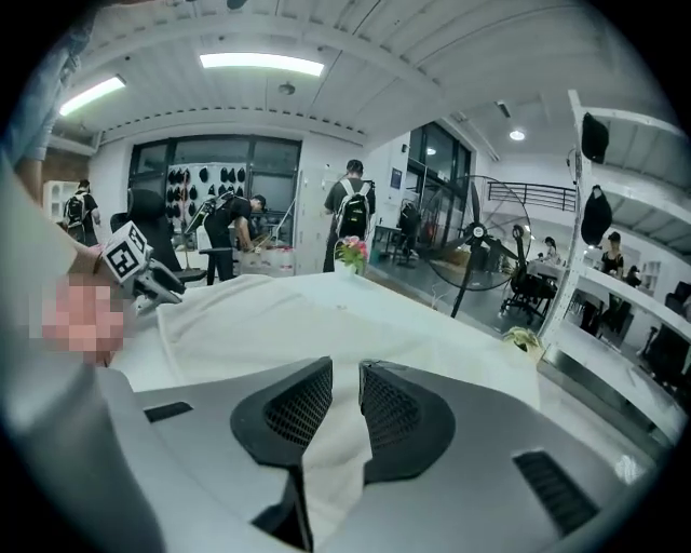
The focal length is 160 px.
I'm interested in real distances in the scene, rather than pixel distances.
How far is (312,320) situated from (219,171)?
3572 mm

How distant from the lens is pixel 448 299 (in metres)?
1.888

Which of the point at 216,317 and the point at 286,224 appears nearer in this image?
the point at 216,317

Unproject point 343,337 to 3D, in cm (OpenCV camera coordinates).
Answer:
(-0.4, 10.5, 28.9)

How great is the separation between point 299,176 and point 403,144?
2.619m

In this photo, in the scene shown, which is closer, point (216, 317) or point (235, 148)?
point (216, 317)

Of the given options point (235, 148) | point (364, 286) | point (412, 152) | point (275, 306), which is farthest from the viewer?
point (412, 152)

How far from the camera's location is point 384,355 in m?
0.254

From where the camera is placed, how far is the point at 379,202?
333.5 centimetres

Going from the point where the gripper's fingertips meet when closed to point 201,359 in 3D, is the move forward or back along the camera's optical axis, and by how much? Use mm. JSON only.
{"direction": "forward", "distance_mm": 67}

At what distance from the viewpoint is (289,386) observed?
0.221 feet

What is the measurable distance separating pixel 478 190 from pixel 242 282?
54.47 inches

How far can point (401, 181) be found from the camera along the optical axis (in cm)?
339.0

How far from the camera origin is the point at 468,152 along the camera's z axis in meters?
4.324

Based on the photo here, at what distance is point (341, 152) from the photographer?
2.677 m

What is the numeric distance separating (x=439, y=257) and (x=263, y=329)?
46.91 inches

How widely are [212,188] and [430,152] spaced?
5.521m

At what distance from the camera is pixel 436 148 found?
3.789m

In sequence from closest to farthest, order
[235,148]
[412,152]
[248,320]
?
1. [248,320]
2. [235,148]
3. [412,152]

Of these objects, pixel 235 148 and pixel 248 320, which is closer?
pixel 248 320

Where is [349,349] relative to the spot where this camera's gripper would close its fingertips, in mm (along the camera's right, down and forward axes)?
(12, 62, 153)

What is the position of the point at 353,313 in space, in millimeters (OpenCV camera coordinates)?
(17, 79, 376)

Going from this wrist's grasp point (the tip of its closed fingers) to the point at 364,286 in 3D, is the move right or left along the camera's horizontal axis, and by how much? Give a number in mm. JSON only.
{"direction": "right", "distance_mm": 69}

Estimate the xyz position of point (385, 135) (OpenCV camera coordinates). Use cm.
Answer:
(69.8, -254.7, 228.0)

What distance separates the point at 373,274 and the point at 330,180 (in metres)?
1.716

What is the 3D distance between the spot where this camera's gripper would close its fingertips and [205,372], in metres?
0.198

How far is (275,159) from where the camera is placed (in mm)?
2557
